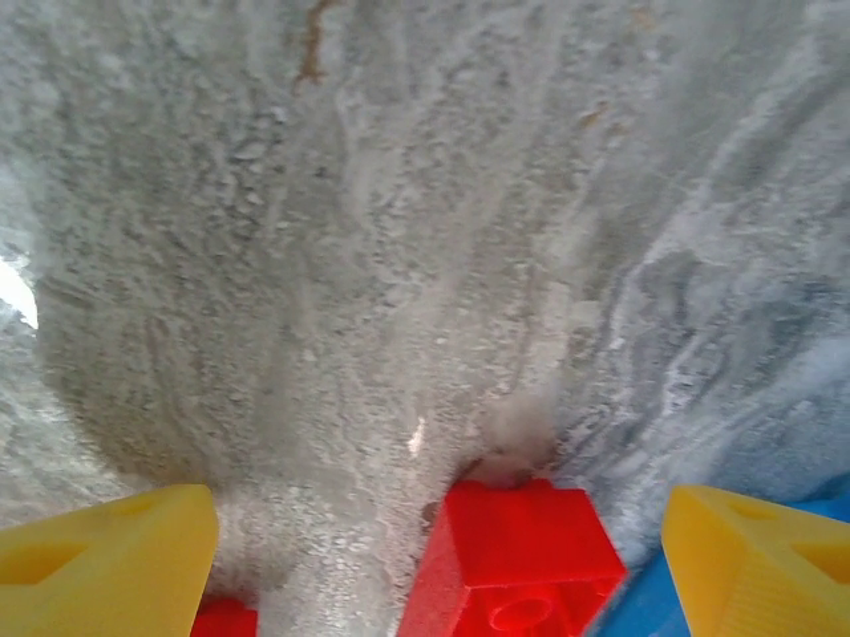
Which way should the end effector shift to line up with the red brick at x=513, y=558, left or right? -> right
